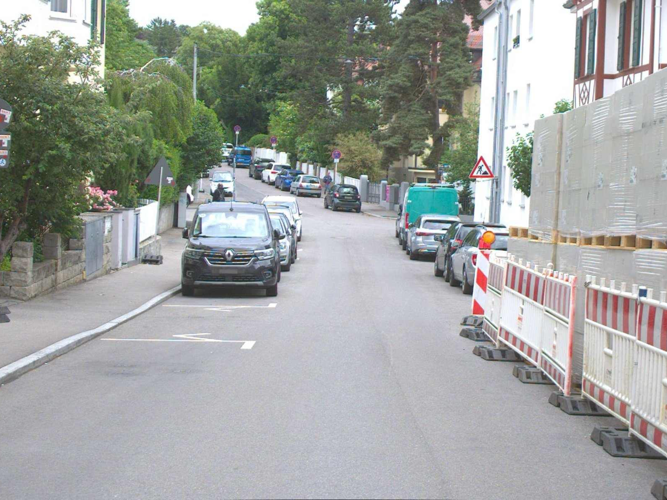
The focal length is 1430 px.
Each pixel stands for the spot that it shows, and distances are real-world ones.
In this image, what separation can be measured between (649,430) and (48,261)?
53.9 feet

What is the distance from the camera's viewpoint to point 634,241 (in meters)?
11.9

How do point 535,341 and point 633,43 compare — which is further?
point 633,43

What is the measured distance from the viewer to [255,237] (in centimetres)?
2704

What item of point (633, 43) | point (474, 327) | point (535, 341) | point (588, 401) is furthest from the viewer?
point (633, 43)

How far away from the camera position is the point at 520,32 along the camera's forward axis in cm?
5290

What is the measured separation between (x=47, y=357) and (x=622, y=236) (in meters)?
5.92

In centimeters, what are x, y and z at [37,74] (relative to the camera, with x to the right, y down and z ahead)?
(-454, -267, 2187)

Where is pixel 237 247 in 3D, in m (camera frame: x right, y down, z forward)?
(-1.78, -0.05, 26.47)

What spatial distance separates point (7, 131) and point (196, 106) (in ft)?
98.5

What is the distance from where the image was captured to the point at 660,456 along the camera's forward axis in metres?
9.43

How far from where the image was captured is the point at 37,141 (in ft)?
72.7

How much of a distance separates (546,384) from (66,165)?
36.9 ft

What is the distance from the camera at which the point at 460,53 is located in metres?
79.7

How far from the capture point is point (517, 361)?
52.4 ft

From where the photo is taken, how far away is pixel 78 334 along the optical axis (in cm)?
1738

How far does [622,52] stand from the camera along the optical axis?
1341 inches

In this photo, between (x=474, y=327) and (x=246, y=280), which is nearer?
(x=474, y=327)

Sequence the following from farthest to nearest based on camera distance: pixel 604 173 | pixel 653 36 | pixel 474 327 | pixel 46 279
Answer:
pixel 653 36 → pixel 46 279 → pixel 474 327 → pixel 604 173

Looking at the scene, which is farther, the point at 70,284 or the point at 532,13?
the point at 532,13

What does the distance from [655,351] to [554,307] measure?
4963 mm

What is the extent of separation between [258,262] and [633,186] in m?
14.9

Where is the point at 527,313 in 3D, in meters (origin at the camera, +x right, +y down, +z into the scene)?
(2.11, 0.68, 15.48)
